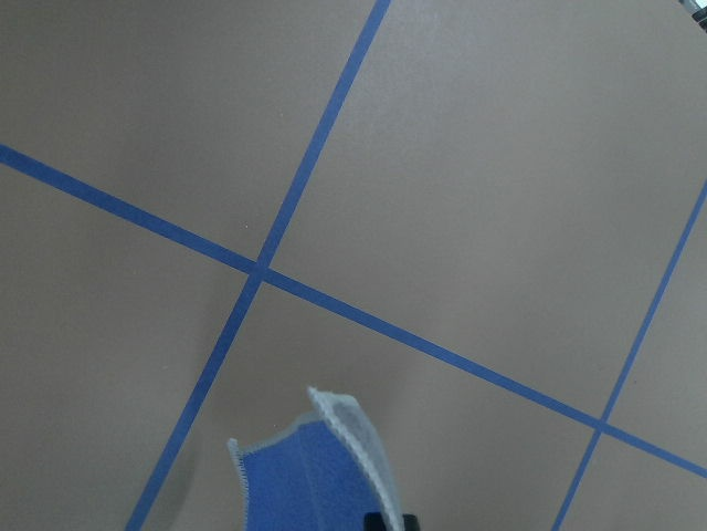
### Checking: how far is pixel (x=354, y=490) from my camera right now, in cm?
20.9 centimetres

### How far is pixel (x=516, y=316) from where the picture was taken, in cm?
46.5 centimetres

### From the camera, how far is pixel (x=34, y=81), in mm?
299 millimetres

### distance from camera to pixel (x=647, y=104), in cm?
49.2 centimetres

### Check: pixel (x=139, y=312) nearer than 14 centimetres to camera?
no

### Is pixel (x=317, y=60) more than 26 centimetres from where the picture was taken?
yes

